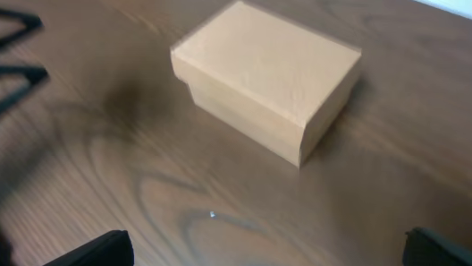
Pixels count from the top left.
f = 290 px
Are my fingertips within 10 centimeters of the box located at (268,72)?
No
